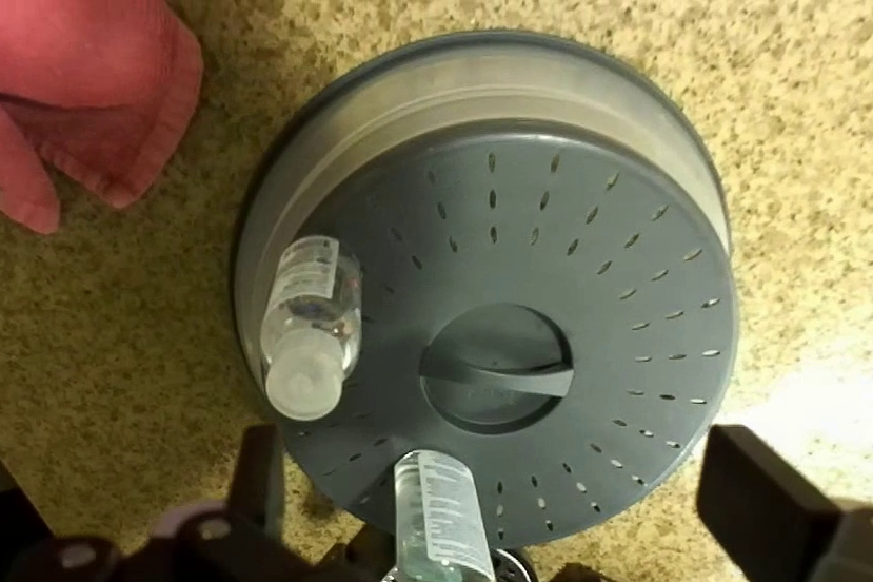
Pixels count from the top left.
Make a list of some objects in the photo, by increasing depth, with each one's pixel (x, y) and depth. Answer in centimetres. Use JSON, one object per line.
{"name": "clear plastic bottle", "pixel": [311, 332], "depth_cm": 24.8}
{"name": "gray round plastic lid", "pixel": [550, 306], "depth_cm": 32.7}

